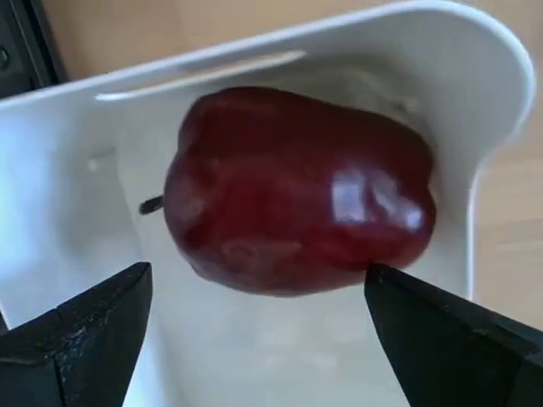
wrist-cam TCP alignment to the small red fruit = 0.01 m right, then 0.03 m up
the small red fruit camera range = 0.09 m
